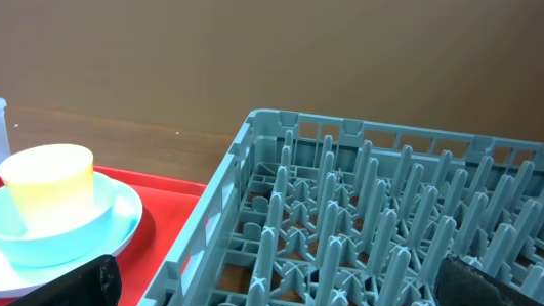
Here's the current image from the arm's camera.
With respect to the fingers, the small yellow cup is located on the left.
With respect to the fingers, the small light blue bowl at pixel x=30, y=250 is located on the left.
The remaining forward travel before the fingers are even with the small yellow cup is 199 mm.
Projected onto the approach axis, the distance from the fingertips to the small light blue bowl comes to 152 mm.
